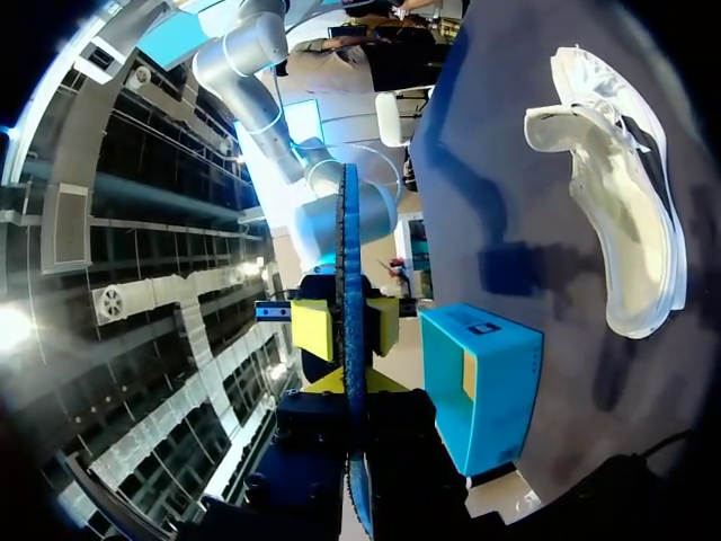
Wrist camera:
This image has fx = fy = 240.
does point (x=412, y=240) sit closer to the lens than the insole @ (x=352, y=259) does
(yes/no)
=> No.
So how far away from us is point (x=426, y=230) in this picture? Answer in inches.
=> Point (x=426, y=230) sits about 37.1 inches away.
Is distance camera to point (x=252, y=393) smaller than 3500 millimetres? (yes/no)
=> No.
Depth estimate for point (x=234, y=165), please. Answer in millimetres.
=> Somewhere near 4983 millimetres.
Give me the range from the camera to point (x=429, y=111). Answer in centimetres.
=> Somewhere near 60.1 centimetres.
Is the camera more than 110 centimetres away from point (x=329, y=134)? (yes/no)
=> Yes.
